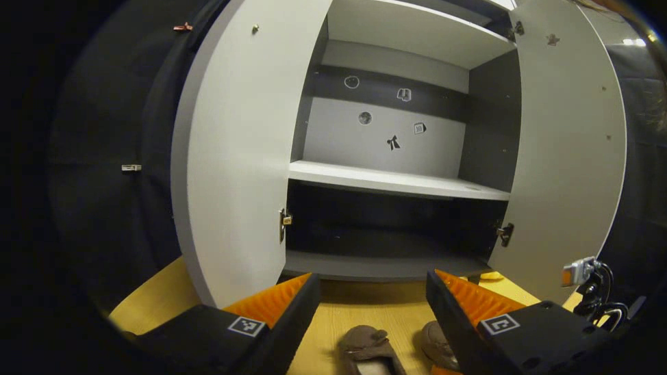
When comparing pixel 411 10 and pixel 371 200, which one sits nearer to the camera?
pixel 411 10

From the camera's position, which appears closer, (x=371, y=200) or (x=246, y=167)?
(x=246, y=167)

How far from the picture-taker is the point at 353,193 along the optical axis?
613mm

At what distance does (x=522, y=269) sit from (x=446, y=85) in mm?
633

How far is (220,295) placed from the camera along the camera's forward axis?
144 mm

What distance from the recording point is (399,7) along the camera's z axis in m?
0.32

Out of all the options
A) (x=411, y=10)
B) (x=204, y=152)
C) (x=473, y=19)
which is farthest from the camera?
(x=473, y=19)

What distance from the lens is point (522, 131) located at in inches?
12.92

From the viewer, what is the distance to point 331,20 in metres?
0.43

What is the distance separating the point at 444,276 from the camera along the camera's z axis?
0.403 feet

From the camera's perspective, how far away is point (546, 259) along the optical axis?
0.736 ft

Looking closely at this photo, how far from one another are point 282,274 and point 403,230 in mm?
379

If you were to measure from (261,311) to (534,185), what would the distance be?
46.8 cm

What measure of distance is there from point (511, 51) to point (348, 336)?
834 millimetres

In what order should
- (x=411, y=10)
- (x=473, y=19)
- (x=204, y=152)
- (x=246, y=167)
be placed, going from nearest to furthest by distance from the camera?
(x=204, y=152), (x=246, y=167), (x=411, y=10), (x=473, y=19)

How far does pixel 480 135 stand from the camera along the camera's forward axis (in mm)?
505

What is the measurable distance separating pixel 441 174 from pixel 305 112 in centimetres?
45.9

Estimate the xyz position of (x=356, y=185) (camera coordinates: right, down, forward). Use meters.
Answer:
(0.037, -0.003, 0.351)

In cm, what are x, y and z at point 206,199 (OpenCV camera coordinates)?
(-8.7, 1.1, 13.1)

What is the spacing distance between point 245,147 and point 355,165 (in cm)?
47.3

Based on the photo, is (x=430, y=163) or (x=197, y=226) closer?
(x=197, y=226)

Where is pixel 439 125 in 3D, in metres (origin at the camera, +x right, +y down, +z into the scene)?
(0.324, -0.216, 0.591)

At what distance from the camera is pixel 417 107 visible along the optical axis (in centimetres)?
58.3
